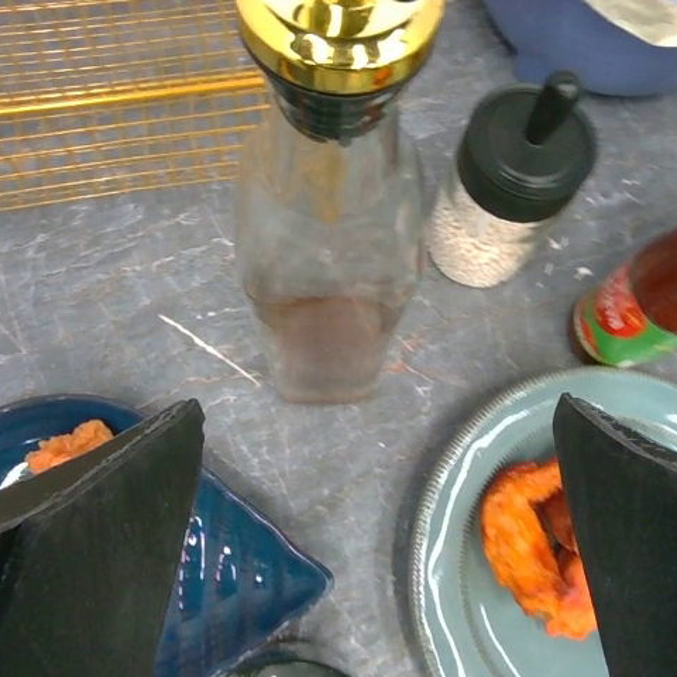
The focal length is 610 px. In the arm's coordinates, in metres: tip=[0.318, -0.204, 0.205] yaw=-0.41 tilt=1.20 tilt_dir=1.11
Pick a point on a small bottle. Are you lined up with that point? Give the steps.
Small bottle: pixel (525, 154)
Spot straight below the gripper: (342, 485)
Offset right in the image ≈ 0.074 m
Offset up in the image ≈ 0.135 m
Image right, in the arm's axes = (cos(yaw), sin(yaw)) = (cos(-0.41), sin(-0.41)) = (0.917, -0.399)
Image up, in the arm's axes = (-sin(yaw), cos(yaw)) = (0.399, 0.917)
Move = offset right × image right + offset up × image up = 0.074 × (0.917, -0.399) + 0.135 × (0.399, 0.917) = (0.122, 0.094) m
Goal = tip + move = (0.318, -0.204) + (0.122, 0.094) = (0.440, -0.110) m
Length of the move = √(0.122² + 0.094²) = 0.154 m
Lined up (within 0.02 m)? 0.154 ≥ 0.02, so no
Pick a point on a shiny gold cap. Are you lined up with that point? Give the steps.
Shiny gold cap: pixel (339, 45)
Spot straight below the gripper: (342, 485)
Offset right in the image ≈ -0.013 m
Offset up in the image ≈ 0.045 m
Image right, in the arm's axes = (cos(yaw), sin(yaw)) = (cos(-0.41), sin(-0.41)) = (0.917, -0.399)
Image up, in the arm's axes = (-sin(yaw), cos(yaw)) = (0.399, 0.917)
Move = offset right × image right + offset up × image up = -0.013 × (0.917, -0.399) + 0.045 × (0.399, 0.917) = (0.006, 0.046) m
Goal = tip + move = (0.318, -0.204) + (0.006, 0.046) = (0.324, -0.158) m
Length of the move = √(0.006² + 0.046²) = 0.046 m
Lined up (within 0.02 m)? 0.046 ≥ 0.02, so no
